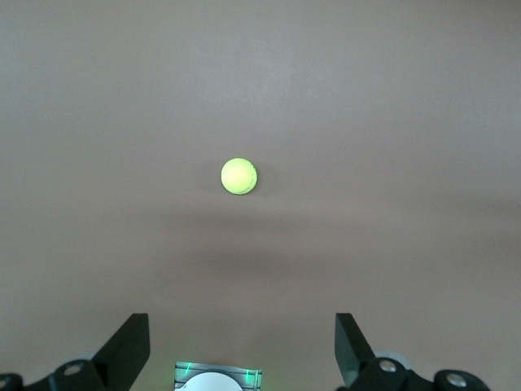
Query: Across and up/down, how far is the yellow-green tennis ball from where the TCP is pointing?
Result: left 1.2 inches, up 2.9 inches
